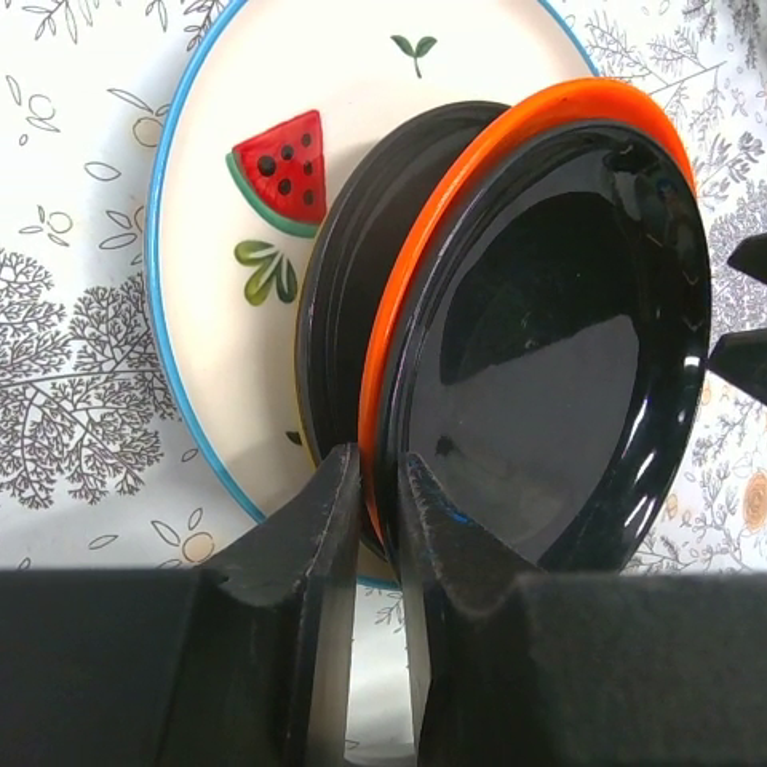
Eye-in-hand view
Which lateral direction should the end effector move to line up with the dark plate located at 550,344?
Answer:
right
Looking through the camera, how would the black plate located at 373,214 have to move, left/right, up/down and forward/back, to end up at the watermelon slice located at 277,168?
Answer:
2.7 cm to the left, 1.9 cm up, 2.1 cm forward
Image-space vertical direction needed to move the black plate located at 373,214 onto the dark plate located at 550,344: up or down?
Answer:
down
